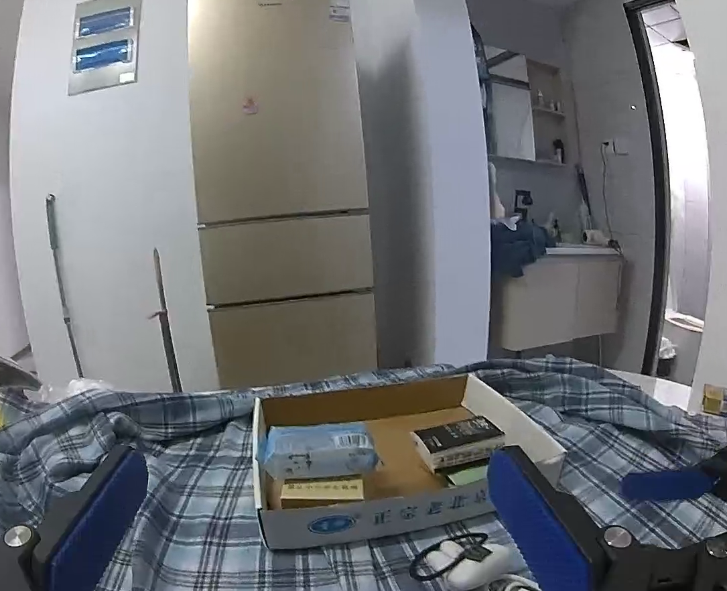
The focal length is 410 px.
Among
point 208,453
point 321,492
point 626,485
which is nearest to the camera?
point 626,485

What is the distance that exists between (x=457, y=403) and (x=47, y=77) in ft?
6.68

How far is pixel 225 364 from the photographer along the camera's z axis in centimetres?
122.4

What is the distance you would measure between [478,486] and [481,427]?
0.06 meters

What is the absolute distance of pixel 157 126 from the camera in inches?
57.63

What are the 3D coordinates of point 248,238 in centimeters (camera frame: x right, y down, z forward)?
(-33.8, -17.1, 118.2)

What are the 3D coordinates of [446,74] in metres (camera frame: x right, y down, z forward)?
(0.323, -0.815, 1.346)

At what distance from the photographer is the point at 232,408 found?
43.5 centimetres

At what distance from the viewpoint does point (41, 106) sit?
1.27 meters

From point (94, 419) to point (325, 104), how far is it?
1120 mm

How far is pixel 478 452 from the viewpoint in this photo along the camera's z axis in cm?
29.3

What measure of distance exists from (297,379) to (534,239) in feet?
3.38

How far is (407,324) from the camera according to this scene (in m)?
1.74

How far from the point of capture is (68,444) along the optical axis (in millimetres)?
306

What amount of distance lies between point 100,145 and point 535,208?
2.09m

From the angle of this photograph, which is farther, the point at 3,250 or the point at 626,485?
the point at 3,250

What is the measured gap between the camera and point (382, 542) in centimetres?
25.5

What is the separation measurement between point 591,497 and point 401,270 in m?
1.49

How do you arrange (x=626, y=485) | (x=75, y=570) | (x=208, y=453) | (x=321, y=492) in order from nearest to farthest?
(x=75, y=570)
(x=626, y=485)
(x=321, y=492)
(x=208, y=453)

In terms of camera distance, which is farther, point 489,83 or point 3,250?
point 3,250

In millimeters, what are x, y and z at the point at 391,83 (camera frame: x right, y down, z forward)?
(138, -901, 1587)

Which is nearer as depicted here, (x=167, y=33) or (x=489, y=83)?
(x=167, y=33)

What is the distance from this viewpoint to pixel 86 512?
0.07m
